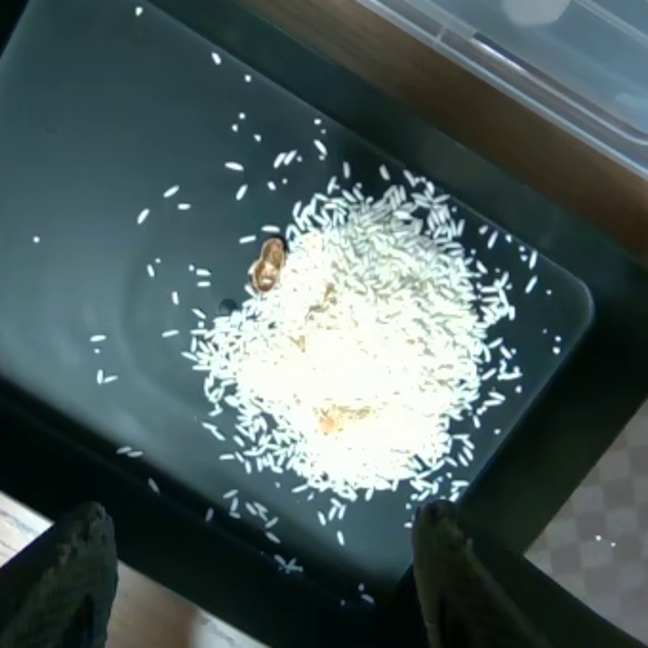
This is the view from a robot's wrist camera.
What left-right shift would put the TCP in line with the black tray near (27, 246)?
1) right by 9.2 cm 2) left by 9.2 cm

2) left by 9.2 cm

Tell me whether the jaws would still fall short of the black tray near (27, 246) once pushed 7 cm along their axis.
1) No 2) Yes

2) Yes

